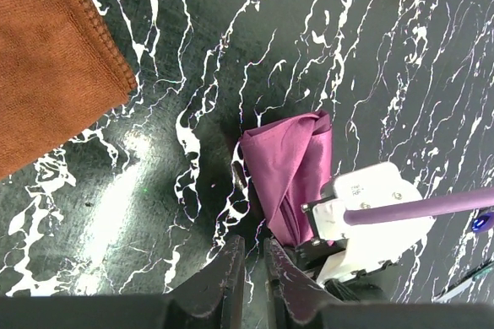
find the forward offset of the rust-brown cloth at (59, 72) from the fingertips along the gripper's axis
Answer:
about 0.089 metres
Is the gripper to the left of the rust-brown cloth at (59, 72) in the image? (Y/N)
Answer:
N
